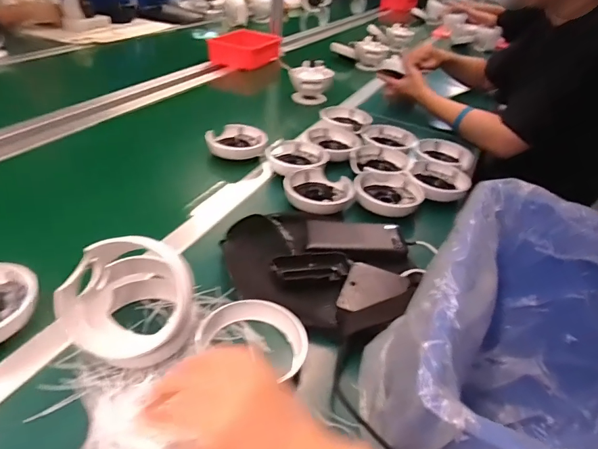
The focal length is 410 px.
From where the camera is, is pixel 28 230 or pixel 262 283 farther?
pixel 28 230

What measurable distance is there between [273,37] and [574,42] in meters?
0.952

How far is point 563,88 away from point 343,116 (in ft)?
2.428

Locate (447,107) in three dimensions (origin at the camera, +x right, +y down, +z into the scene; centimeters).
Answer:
(38.8, -30.6, 106.0)

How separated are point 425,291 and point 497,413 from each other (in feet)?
0.992

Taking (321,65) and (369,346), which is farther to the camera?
(321,65)

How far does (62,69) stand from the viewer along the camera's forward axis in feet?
5.284

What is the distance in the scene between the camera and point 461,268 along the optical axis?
1.385 feet

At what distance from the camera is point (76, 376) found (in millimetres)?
422

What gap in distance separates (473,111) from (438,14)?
4.876ft

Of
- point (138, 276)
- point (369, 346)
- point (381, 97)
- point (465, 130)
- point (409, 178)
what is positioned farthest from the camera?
point (381, 97)

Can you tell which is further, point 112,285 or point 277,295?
point 277,295

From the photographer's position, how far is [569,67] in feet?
3.936

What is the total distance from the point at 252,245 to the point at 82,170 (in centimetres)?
84.2

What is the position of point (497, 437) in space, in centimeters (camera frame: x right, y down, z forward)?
(14.3, 15.3, 29.2)

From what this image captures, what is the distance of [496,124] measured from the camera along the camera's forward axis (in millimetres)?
970

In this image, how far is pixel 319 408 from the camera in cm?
43.2

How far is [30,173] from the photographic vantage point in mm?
1070

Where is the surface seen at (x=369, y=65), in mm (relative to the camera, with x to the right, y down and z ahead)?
(261, -589, 1501)

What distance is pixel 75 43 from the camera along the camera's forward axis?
1423 mm

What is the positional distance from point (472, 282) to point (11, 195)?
1.103m

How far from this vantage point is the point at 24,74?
1430 millimetres

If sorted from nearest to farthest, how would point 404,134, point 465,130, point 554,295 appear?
point 554,295 → point 404,134 → point 465,130
